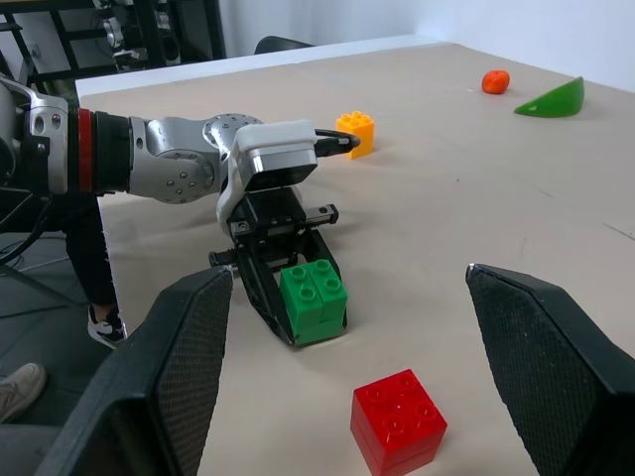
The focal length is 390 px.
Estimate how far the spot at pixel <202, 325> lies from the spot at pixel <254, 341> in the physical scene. It comes to 171 mm.
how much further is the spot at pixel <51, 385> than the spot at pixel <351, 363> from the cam by 754 mm
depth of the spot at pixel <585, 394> Estimated at 61 mm.
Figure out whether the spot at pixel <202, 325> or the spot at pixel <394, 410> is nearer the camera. The spot at pixel <202, 325> is nearer the lens.
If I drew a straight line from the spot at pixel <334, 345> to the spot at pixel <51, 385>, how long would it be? approx 1057 mm
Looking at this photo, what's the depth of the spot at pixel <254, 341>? The camera is 242 mm from the spot at pixel <254, 341>.
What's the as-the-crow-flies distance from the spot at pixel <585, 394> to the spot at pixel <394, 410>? My estimate is 122 mm.
